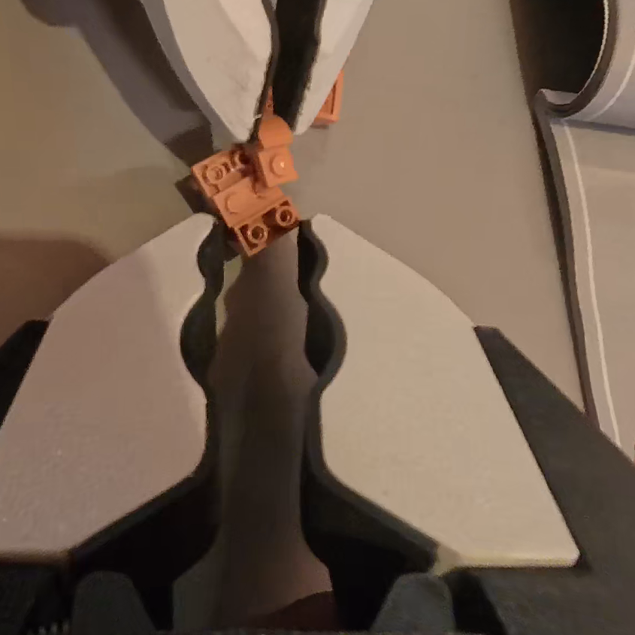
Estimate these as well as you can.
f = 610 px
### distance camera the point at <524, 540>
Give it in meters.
~0.070 meters

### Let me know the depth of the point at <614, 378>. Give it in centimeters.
~18.7 centimeters

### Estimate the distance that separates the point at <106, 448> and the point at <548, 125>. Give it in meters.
~0.177 meters

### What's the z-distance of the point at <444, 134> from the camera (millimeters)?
~189 millimeters

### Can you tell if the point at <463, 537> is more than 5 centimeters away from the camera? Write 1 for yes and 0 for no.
1

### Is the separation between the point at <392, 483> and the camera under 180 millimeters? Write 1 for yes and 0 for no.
1

